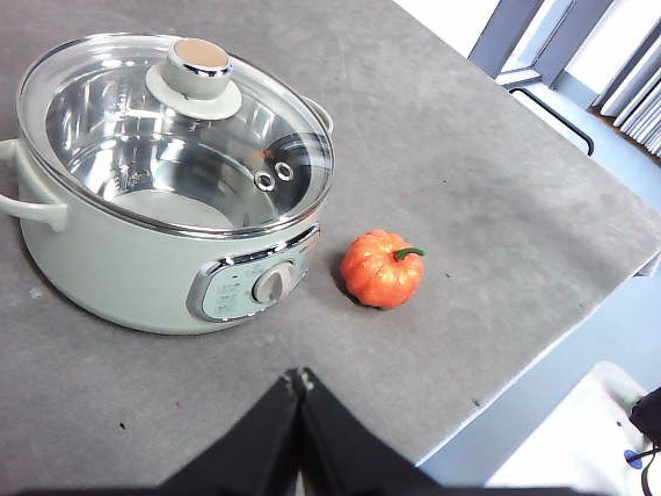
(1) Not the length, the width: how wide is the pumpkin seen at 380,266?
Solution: 7.8 cm.
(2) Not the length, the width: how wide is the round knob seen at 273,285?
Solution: 3.7 cm.
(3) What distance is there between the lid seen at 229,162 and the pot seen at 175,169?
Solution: 5.5 cm.
